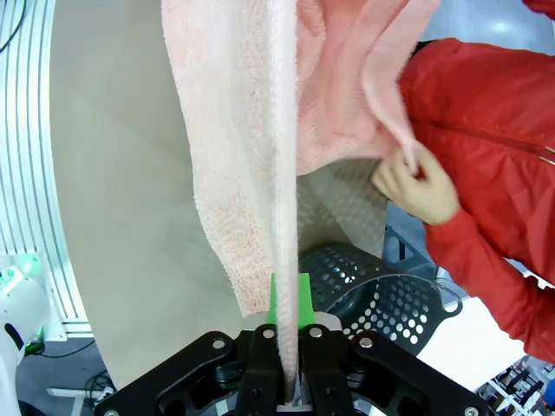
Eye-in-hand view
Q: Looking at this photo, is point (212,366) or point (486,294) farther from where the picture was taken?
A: point (486,294)
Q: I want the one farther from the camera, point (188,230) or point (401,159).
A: point (188,230)
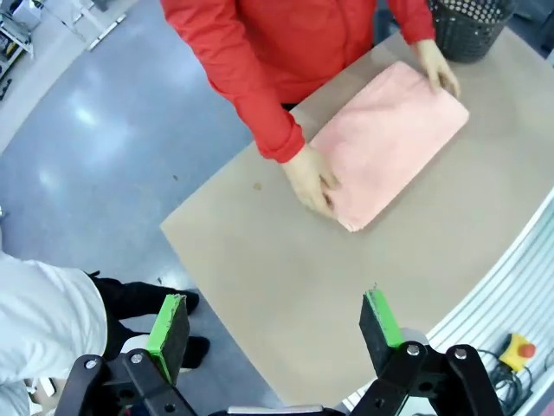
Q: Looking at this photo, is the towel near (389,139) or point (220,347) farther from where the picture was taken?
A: point (220,347)
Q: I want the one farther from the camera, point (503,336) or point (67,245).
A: point (67,245)
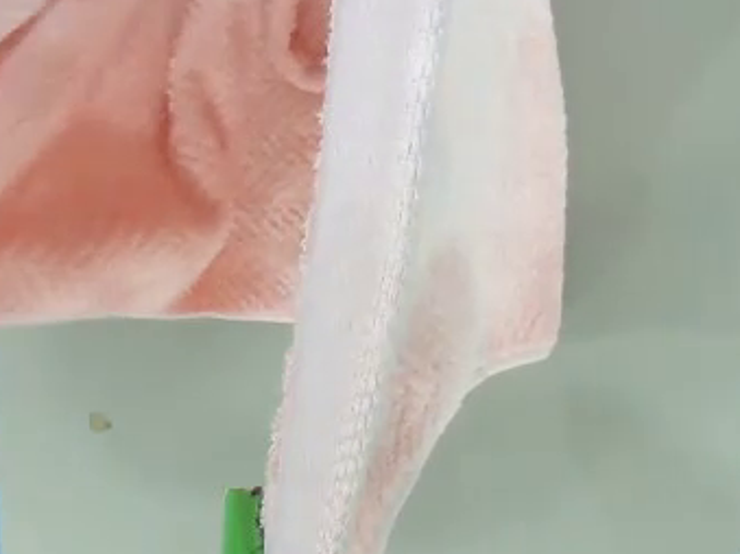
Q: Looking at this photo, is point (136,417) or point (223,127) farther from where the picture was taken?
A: point (136,417)
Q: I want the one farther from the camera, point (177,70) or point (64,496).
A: point (64,496)
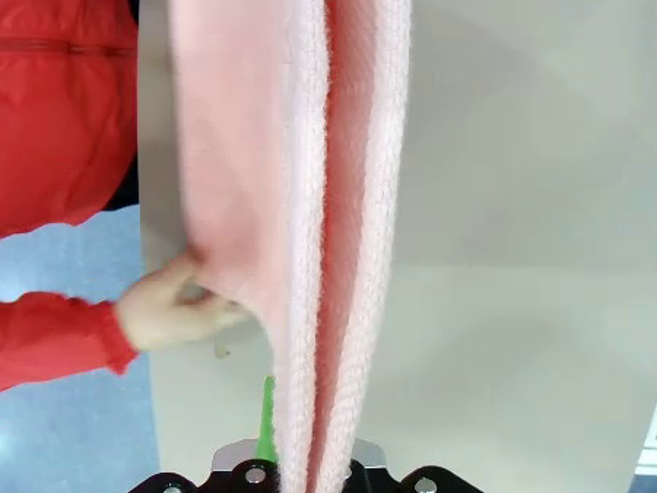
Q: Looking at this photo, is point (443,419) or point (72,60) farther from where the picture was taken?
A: point (443,419)
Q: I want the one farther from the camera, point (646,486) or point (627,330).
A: point (646,486)
